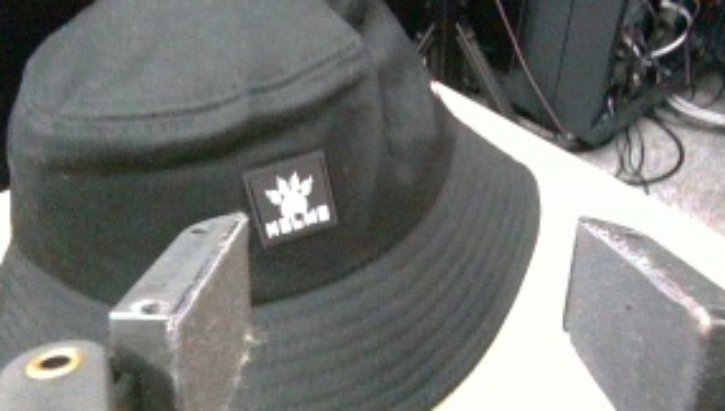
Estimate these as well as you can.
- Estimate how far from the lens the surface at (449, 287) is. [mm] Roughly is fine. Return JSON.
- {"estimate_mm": 255}
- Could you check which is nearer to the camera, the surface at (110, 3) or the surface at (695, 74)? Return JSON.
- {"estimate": "surface at (110, 3)"}
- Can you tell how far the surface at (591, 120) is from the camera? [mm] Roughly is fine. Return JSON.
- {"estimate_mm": 1462}
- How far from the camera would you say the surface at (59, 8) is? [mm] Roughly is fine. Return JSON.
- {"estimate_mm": 1020}
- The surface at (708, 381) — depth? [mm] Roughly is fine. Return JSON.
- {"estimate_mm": 68}
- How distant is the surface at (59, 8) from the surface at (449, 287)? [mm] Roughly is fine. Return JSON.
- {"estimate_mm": 1058}
